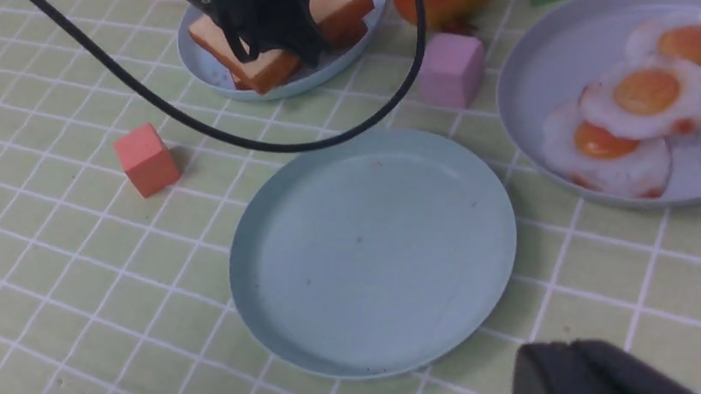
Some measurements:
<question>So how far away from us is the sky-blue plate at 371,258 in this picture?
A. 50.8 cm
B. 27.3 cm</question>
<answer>A</answer>
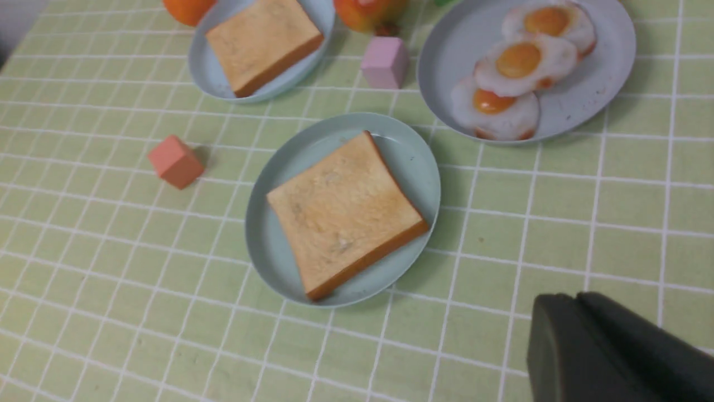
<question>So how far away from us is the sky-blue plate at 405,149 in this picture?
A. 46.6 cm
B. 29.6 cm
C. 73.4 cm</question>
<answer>A</answer>
